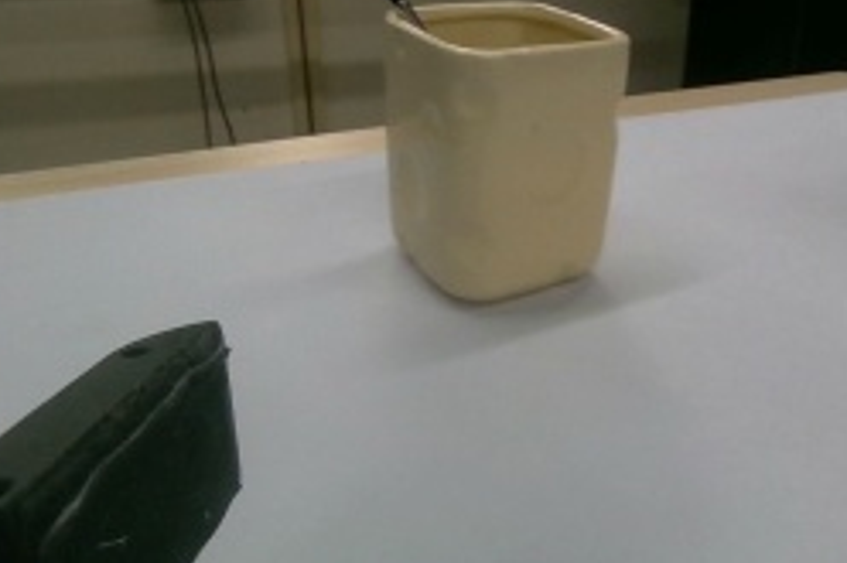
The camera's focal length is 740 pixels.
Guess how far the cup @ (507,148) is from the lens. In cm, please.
27.8 cm
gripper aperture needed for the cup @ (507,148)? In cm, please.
9.3 cm
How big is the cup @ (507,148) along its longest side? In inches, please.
5.3 in
